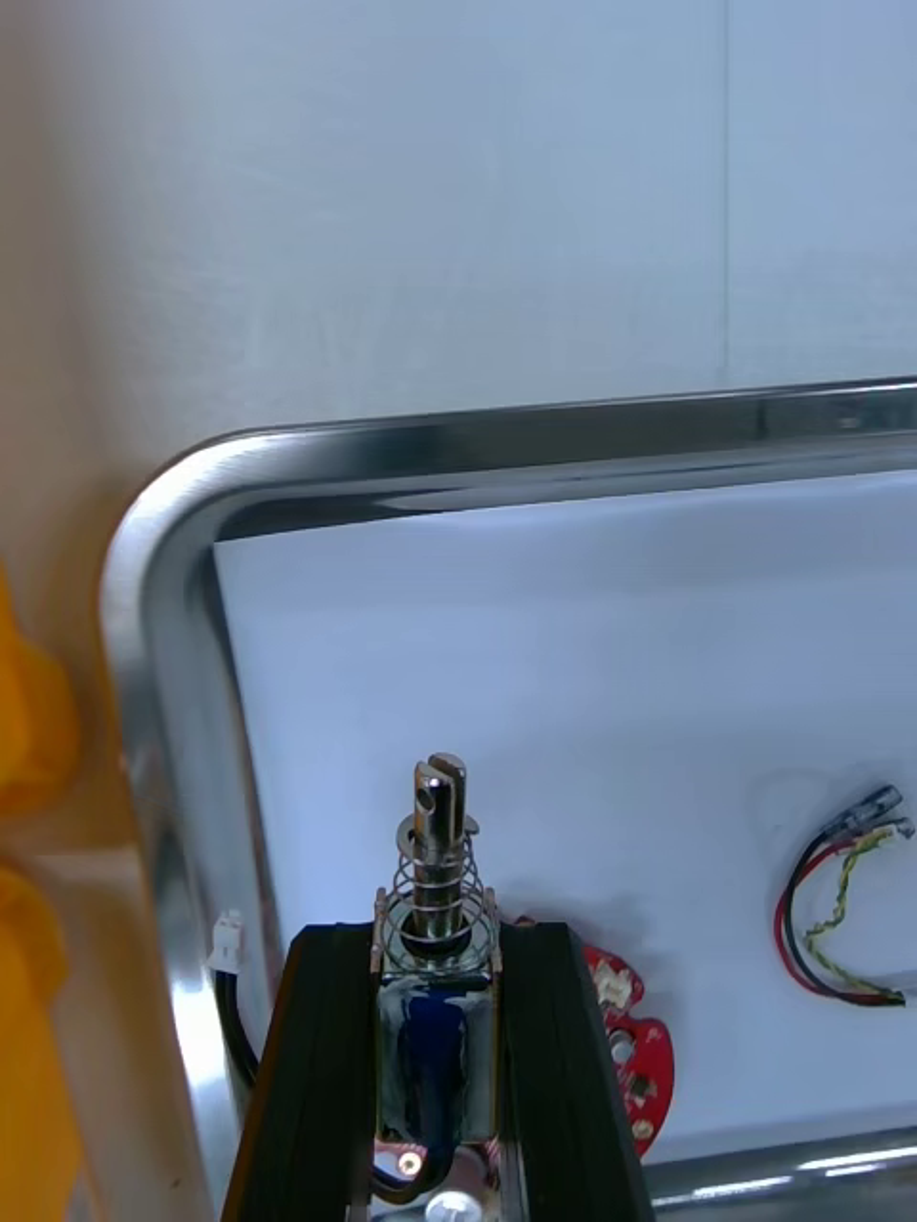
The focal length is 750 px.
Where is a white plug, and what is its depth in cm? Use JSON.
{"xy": [232, 944], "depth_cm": 18.4}
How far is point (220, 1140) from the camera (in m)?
0.188
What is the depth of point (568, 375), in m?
0.182
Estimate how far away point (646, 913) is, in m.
0.213
